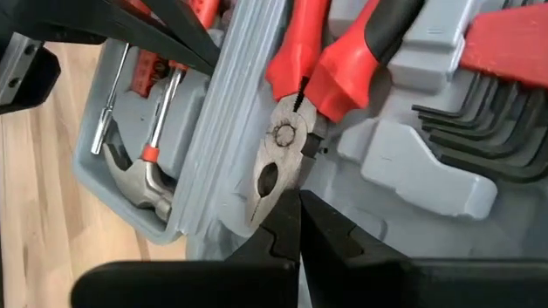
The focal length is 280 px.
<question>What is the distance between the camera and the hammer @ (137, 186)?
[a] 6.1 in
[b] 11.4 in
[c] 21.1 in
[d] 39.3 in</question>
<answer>a</answer>
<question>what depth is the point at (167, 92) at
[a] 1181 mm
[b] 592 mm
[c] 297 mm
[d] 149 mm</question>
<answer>d</answer>
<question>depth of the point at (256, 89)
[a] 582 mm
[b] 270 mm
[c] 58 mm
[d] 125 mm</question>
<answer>d</answer>
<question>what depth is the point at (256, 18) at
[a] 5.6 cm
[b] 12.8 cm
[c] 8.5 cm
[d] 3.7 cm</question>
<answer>b</answer>
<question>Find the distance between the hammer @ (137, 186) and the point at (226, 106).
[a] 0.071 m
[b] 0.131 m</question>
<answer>a</answer>
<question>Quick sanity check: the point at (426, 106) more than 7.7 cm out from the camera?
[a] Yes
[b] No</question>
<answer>a</answer>
